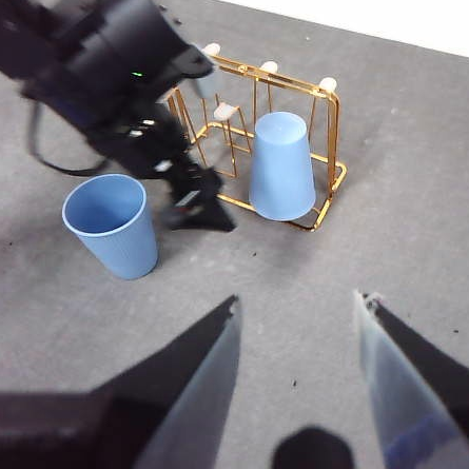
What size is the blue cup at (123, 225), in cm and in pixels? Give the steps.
Physical span: about 11.5 cm
Opposite edges: (82, 183), (156, 258)
Apparent span = sqrt((156 - 82)^2 + (258 - 183)^2) = 105 px
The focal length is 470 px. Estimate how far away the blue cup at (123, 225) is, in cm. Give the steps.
Depth = focal length * physical span / apparent span = 470 * 11.5 / 105 = 51.5 cm
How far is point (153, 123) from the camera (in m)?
0.367
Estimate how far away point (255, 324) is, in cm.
52.4
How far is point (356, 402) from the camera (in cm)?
47.7
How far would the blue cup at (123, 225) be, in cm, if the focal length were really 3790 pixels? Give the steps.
Depth = focal length * physical span / apparent span = 3790 * 11.5 / 105 = 415.1 cm
